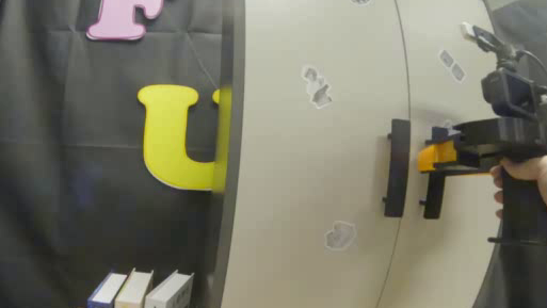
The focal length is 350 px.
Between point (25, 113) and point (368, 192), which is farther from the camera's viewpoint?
point (25, 113)

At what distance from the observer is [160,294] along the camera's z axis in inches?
20.43

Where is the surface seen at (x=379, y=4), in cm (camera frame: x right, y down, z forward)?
(20.6, -28.4, 52.5)

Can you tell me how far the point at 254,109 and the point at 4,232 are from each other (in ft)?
2.890

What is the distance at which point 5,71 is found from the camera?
2.489ft

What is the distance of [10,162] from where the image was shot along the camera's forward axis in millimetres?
773

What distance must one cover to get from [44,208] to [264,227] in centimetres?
73.5

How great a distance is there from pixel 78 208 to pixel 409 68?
36.16 inches

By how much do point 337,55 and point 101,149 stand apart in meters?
0.713

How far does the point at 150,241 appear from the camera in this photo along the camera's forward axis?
2.980 ft

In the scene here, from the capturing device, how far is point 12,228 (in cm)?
77.2

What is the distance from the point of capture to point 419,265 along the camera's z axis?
0.549 meters

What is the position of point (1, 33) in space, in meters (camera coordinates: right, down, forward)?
(-0.797, -0.463, 0.752)

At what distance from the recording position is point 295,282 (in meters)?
0.490

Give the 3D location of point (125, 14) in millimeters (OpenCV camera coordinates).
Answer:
(-437, -525, 943)

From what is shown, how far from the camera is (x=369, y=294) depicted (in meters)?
0.523

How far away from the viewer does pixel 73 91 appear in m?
0.863

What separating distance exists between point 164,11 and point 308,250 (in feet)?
3.002

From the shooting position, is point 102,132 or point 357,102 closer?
point 357,102

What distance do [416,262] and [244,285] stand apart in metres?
0.312

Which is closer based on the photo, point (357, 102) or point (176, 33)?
point (357, 102)
